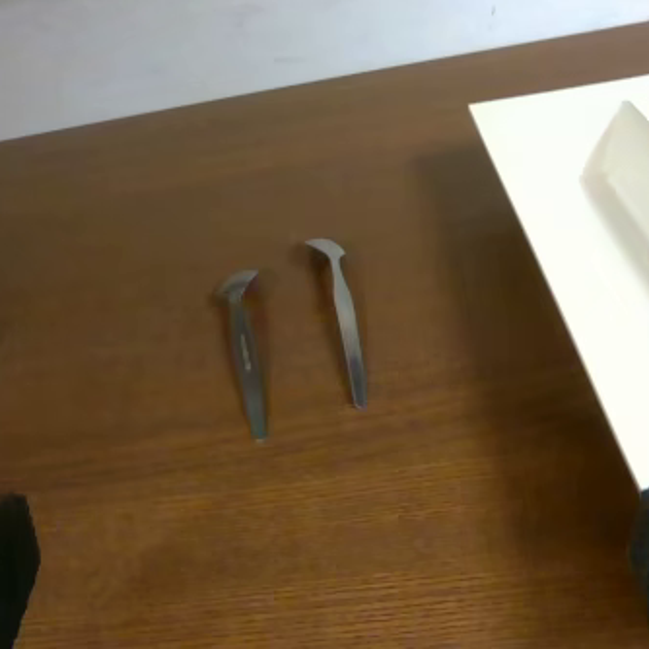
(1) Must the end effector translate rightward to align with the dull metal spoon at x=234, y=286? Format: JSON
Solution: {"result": false}
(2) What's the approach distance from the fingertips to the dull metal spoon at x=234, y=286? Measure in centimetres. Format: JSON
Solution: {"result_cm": 27}
